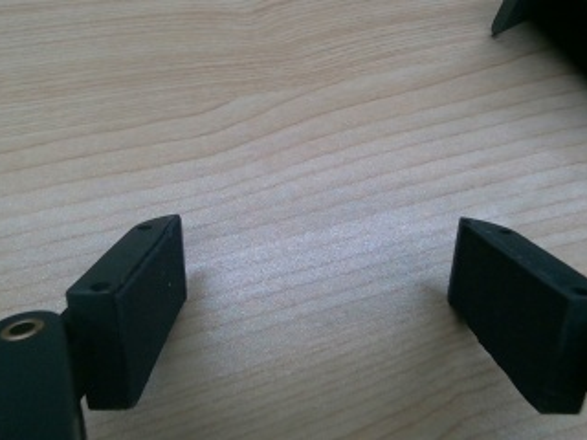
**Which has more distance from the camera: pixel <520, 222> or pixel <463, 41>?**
pixel <463, 41>

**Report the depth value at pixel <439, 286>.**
around 4.3 inches

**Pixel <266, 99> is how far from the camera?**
around 5.5 inches

